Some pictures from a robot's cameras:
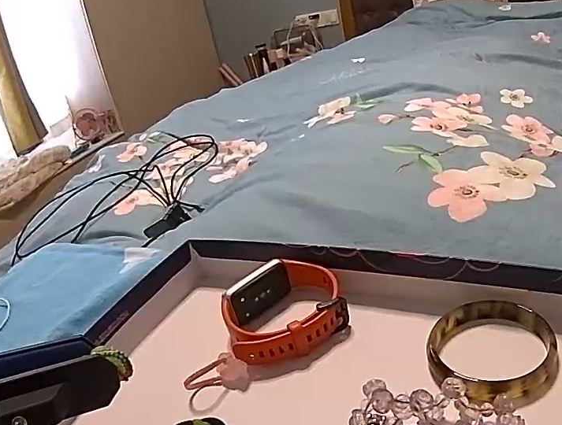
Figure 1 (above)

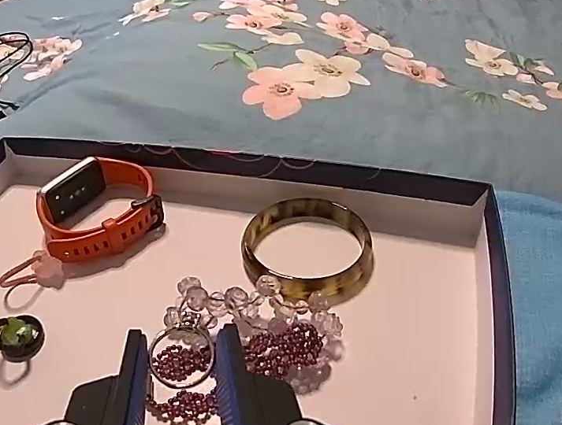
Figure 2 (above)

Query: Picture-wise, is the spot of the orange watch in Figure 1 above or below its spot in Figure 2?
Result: below
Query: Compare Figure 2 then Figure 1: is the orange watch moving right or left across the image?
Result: right
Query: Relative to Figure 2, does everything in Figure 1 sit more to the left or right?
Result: right
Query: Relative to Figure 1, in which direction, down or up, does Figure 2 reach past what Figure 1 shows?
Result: down
